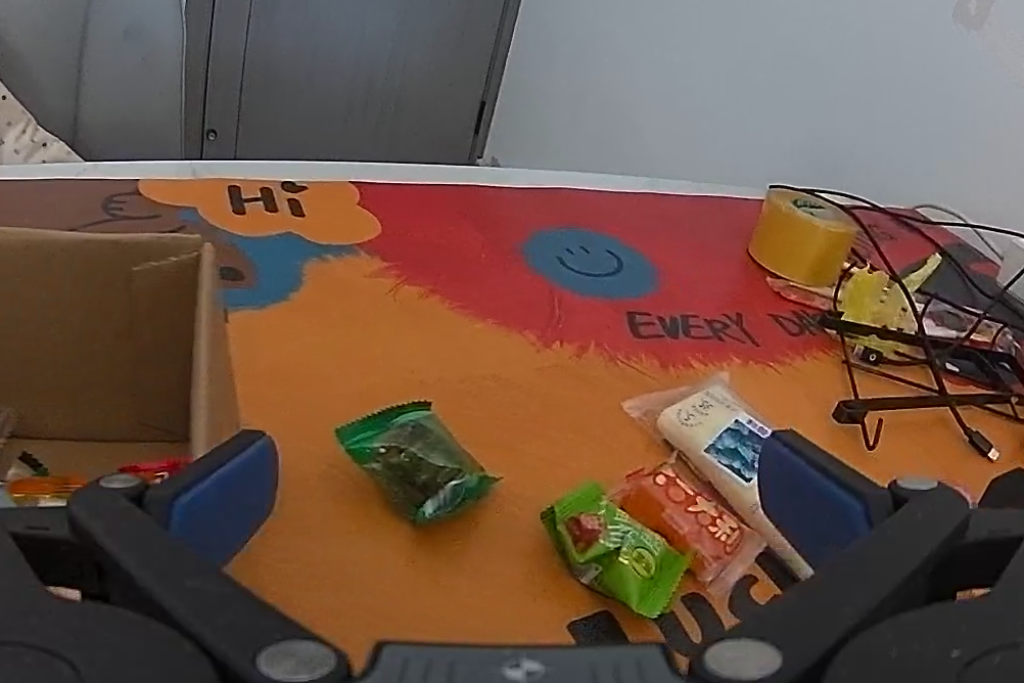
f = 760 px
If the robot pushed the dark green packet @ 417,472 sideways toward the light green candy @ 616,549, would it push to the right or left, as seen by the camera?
Right.
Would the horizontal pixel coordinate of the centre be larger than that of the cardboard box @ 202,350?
Yes.
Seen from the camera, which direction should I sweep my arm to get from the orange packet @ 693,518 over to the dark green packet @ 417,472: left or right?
Left.
